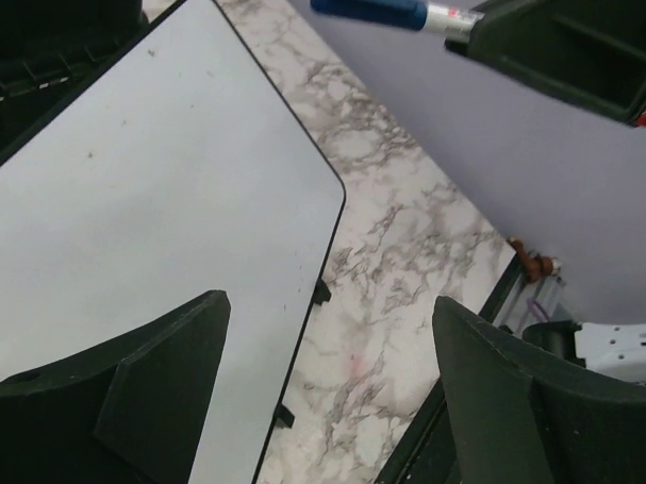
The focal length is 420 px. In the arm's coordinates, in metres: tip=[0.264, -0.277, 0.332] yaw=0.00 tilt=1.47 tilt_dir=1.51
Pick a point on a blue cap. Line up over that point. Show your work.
Blue cap: pixel (402, 12)
Spot straight below the gripper: (174, 439)
Offset right in the image ≈ -0.004 m
Offset up in the image ≈ 0.087 m
Image right, in the arm's axes = (cos(yaw), sin(yaw)) = (cos(0.00), sin(0.00)) = (1.000, 0.000)
Image up, in the arm's axes = (-sin(yaw), cos(yaw)) = (0.000, 1.000)
Move = offset right × image right + offset up × image up = -0.004 × (1.000, 0.000) + 0.087 × (0.000, 1.000) = (-0.004, 0.087) m
New position = tip + move = (0.264, -0.277) + (-0.004, 0.087) = (0.260, -0.190) m
Distance to move = √((-0.004)² + 0.087²) = 0.087 m
Lined up to begin with (within 0.02 m)? 0.087 ≥ 0.02, so no
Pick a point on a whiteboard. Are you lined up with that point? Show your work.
Whiteboard: pixel (178, 184)
Spot straight below the gripper: (174, 439)
Offset right in the image ≈ -0.057 m
Offset up in the image ≈ 0.175 m
Image right, in the arm's axes = (cos(yaw), sin(yaw)) = (cos(0.00), sin(0.00)) = (1.000, 0.000)
Image up, in the arm's axes = (-sin(yaw), cos(yaw)) = (0.000, 1.000)
Move = offset right × image right + offset up × image up = -0.057 × (1.000, 0.000) + 0.175 × (0.000, 1.000) = (-0.057, 0.175) m
New position = tip + move = (0.264, -0.277) + (-0.057, 0.175) = (0.207, -0.102) m
Distance to move = √((-0.057)² + 0.175²) = 0.184 m
Lined up (within 0.02 m)? 0.184 ≥ 0.02, so no
